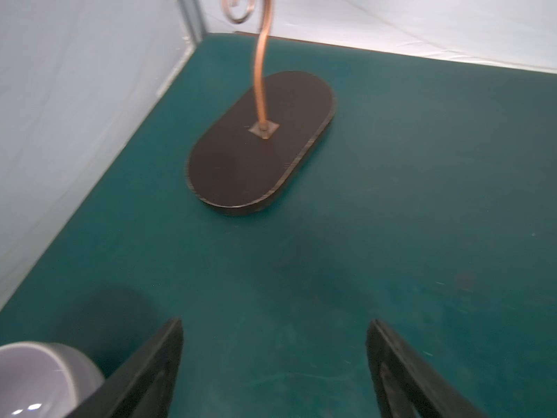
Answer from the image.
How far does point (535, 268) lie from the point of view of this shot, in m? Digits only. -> 0.202
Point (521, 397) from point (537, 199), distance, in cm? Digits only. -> 16.5
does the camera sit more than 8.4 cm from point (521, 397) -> Yep.
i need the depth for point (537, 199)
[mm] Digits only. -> 228
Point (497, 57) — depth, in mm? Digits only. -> 311
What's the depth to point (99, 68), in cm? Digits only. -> 29.9
